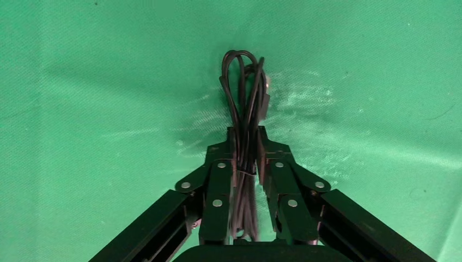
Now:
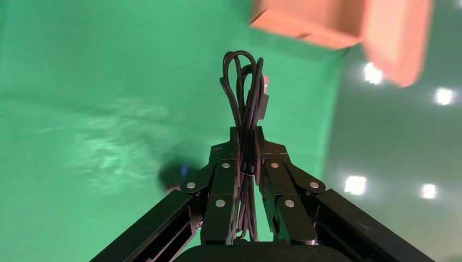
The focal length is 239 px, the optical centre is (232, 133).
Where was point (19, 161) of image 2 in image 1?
[83, 184]
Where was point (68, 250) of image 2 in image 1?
out of view
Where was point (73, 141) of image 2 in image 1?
[169, 148]
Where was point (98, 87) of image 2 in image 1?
[213, 38]
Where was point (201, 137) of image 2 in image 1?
[395, 138]
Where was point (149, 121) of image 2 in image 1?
[303, 109]
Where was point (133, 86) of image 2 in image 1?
[278, 35]
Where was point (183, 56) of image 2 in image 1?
out of view
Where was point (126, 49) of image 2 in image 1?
out of view
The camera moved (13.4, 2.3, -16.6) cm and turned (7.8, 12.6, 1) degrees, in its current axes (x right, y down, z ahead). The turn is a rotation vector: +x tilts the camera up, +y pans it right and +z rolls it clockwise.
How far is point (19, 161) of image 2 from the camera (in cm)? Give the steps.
Match in image 1: (83, 184)
Lens distortion: small
Corrected for the turn = (83, 184) rotated by (-7.8, -12.6, -1) degrees = (-12, 237)
Disparity in y = 237 - 161 = 76 px
Pixels from centre = 237 - 133 = 104 px
Depth = (focal length * move down - pixels from centre * move ahead) / disparity = (239 * 2.3 - 104 * (-16.6)) / 76 = (549.7 - (-1726.4)) / 76 = 2276.1 / 76 = 29.9 cm
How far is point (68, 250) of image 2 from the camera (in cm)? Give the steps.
Match in image 1: out of view, so can't triangulate
Estimated depth ~ 32.5 cm
